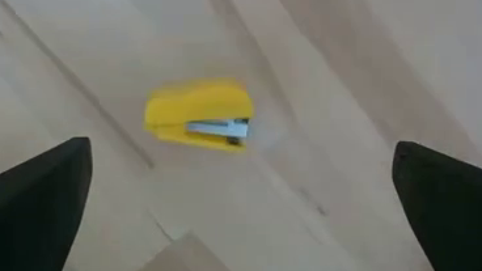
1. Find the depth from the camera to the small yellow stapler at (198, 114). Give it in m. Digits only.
0.150
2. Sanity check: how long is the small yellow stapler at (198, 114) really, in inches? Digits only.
1.5
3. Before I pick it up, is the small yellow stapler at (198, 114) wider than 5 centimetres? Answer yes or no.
No
